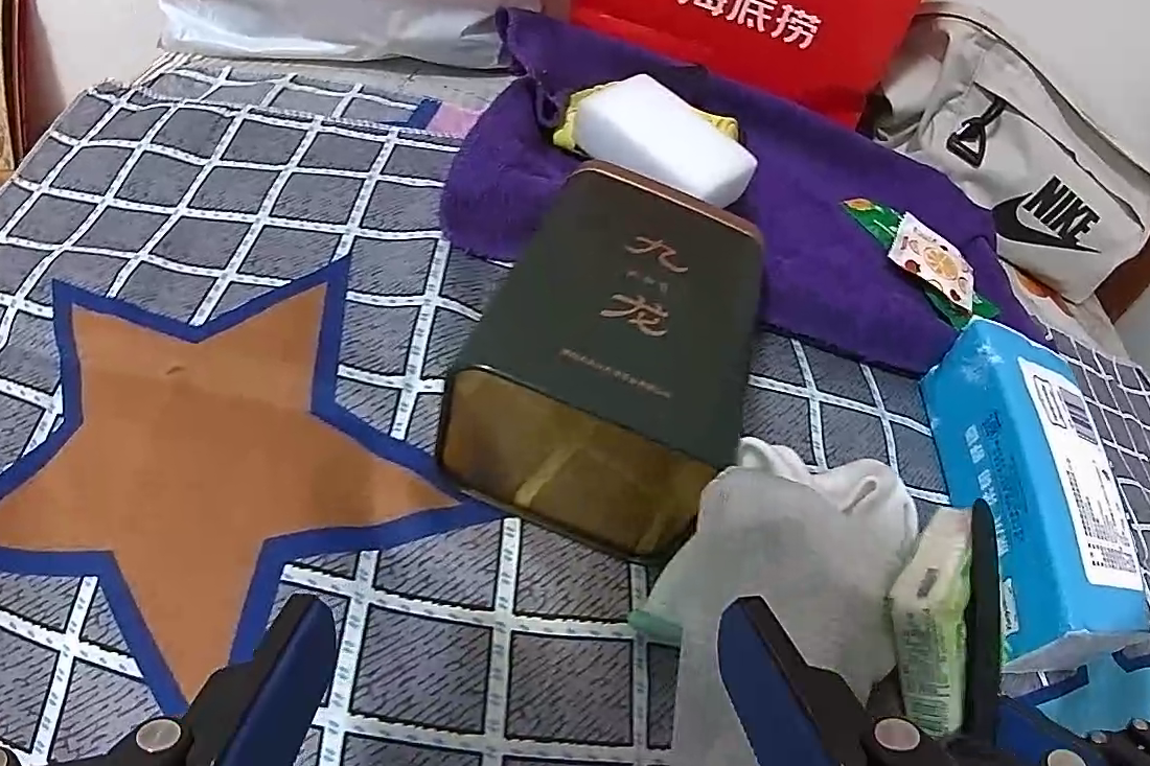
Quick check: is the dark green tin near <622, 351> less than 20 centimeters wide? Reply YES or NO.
YES.

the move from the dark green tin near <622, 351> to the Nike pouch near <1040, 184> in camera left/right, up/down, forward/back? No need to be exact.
39 centimeters to the right / 18 centimeters up / 19 centimeters forward.

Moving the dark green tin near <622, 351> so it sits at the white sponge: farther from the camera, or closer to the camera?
Farther.

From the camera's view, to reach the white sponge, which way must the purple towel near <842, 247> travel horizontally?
Left.

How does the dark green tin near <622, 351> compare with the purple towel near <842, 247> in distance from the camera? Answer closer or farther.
Closer.

